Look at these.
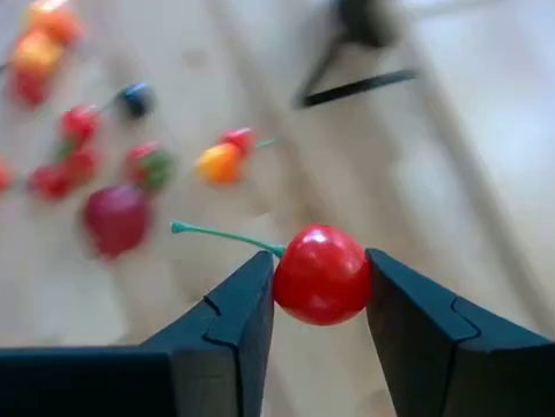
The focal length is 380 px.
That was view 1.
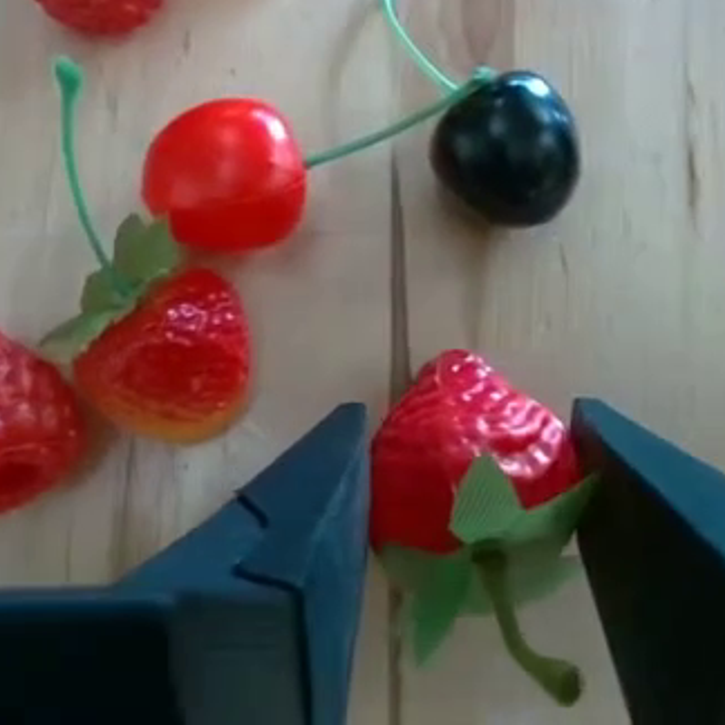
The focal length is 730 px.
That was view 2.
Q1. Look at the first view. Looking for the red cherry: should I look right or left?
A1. Left.

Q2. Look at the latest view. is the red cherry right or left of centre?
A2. Left.

